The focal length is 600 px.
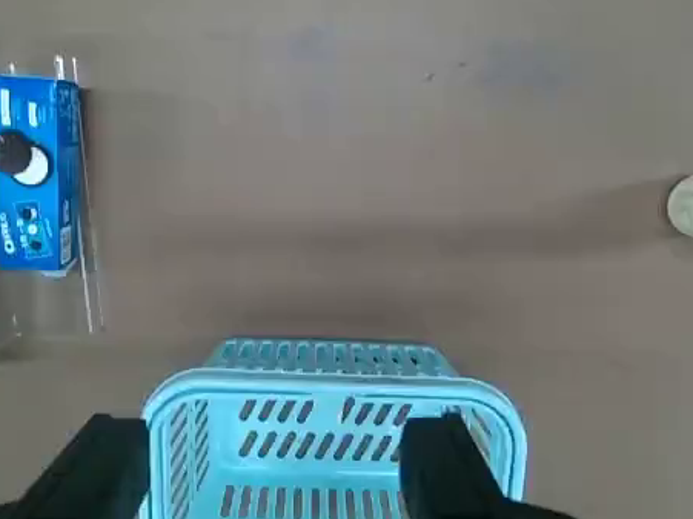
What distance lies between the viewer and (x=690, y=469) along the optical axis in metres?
0.71

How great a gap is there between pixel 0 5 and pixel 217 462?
1.746ft

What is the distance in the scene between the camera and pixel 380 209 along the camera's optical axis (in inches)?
24.67

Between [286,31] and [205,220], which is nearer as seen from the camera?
[286,31]

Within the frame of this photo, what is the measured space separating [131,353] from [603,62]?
58.4cm

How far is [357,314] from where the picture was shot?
652mm

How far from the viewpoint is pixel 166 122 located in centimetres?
59.4

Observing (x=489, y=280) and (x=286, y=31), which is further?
(x=489, y=280)

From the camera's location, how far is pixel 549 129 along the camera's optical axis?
615 mm

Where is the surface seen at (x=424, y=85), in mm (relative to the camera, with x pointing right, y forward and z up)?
(79, 599, 176)

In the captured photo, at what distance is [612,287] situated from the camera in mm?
658

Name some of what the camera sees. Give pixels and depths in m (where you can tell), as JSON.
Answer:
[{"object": "blue basket", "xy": [329, 395]}, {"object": "clear stand", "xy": [83, 310]}, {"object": "blue biscuit box", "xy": [33, 171], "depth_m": 0.517}]

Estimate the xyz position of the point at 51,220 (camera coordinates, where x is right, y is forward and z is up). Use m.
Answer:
(-0.270, 0.529, 0.036)

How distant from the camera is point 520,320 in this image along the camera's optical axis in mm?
662

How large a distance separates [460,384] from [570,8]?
1.266 feet

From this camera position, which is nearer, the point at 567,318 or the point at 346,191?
the point at 346,191

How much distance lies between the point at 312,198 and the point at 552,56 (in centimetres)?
28.1

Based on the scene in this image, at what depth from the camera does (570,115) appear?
2.010 ft
